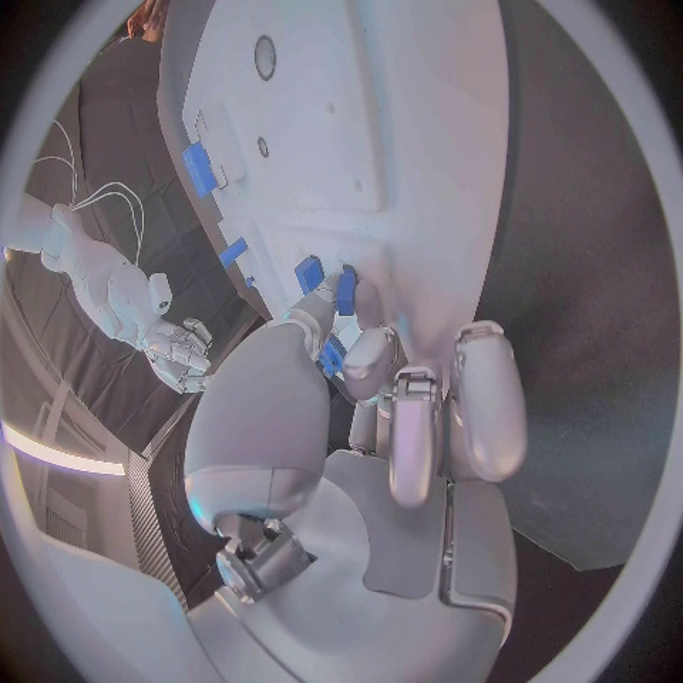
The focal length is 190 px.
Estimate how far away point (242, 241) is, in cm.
22.1
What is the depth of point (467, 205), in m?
0.063
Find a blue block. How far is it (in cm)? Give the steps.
Position in the image: (309, 273)
Opposite edges: (297, 279), (322, 269)
Size in the image = √((322 - 297)² + (279 - 269)²) = 27 px
True size ≈ 2.0 cm
Distance = focal length × true size / size in the image = 190 × 2.0 / 27 = 14.1 cm
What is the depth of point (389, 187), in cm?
8.0
